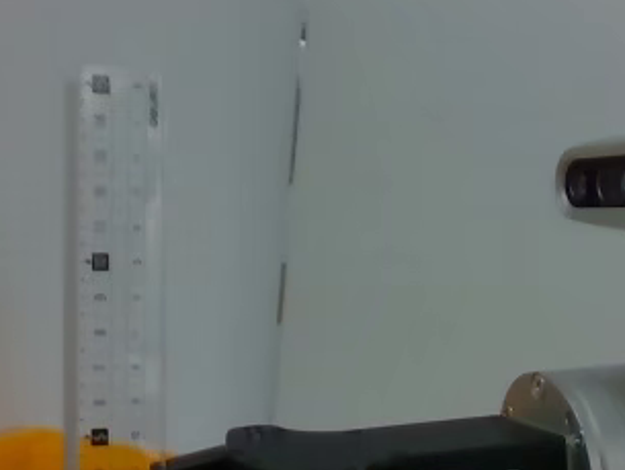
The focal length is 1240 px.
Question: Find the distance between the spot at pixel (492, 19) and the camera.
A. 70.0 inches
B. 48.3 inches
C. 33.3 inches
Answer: C

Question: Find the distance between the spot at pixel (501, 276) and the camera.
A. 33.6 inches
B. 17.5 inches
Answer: A

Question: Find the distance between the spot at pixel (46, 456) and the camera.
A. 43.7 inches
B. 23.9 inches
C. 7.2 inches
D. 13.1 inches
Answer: B

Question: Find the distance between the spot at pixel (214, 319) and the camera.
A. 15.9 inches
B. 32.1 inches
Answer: B

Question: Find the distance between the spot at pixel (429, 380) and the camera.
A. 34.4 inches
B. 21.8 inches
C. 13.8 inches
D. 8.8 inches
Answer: A

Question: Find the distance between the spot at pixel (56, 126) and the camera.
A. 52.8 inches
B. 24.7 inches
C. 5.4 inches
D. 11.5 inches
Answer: B

